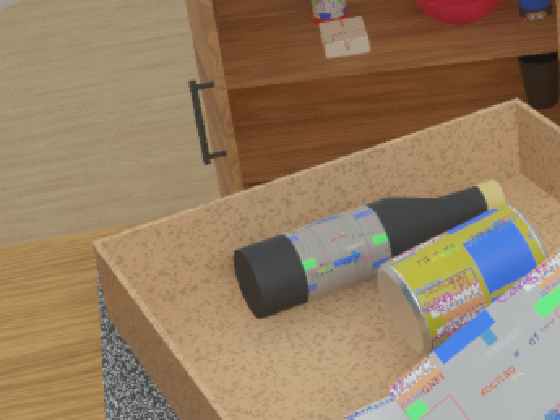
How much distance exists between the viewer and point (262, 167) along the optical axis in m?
2.865

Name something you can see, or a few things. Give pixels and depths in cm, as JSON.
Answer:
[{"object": "bottle", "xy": [349, 247], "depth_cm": 137.6}, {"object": "box", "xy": [552, 370], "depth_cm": 102.0}]

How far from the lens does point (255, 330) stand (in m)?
1.377

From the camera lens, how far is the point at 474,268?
1.222 meters

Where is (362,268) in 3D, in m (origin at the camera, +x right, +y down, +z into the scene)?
(0.067, 0.047, 1.384)

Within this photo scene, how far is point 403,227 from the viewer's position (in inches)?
54.74

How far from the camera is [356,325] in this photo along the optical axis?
1.363m

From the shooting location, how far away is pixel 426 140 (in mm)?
1479

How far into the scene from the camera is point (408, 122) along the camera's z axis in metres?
2.934

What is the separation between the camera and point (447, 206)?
1419 millimetres
